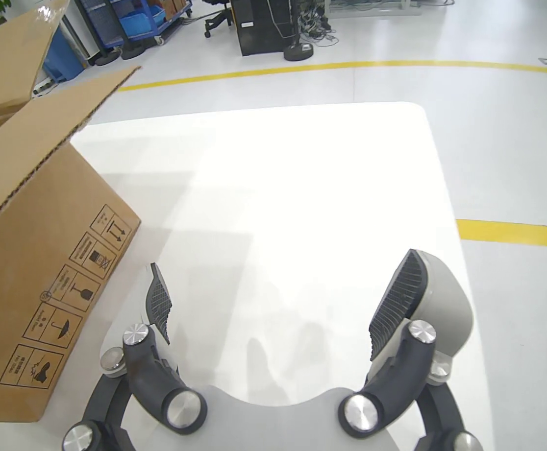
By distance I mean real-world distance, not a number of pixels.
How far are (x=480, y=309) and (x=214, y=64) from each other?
268.6cm

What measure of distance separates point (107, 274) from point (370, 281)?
0.925 ft

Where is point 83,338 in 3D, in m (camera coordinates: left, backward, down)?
(0.197, -0.233, 0.118)

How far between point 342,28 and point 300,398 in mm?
2982

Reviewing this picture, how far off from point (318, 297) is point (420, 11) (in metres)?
3.308

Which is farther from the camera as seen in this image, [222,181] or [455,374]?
[222,181]

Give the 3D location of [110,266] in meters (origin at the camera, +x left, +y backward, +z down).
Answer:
(0.189, -0.267, 0.049)

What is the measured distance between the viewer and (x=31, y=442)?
0.181 metres

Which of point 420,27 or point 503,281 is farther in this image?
point 420,27

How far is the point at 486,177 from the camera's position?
104.2cm

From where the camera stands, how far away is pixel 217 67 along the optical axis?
222.2 centimetres

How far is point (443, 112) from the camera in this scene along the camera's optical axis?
4.359 ft

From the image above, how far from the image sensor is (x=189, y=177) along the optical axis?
34.9cm

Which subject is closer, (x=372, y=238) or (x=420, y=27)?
(x=372, y=238)

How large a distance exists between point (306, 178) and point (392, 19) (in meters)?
2.933

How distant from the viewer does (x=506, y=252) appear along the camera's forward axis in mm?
839

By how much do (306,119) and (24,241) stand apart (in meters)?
0.369

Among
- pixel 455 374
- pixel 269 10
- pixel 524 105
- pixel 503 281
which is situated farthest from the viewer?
pixel 269 10

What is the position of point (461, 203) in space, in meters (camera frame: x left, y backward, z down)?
(-0.799, -0.988, -0.087)

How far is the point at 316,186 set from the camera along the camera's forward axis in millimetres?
295

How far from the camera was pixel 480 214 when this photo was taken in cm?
94.7

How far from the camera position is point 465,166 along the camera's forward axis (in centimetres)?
109.3

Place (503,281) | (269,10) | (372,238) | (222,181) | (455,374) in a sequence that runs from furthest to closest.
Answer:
(269,10) → (503,281) → (222,181) → (372,238) → (455,374)
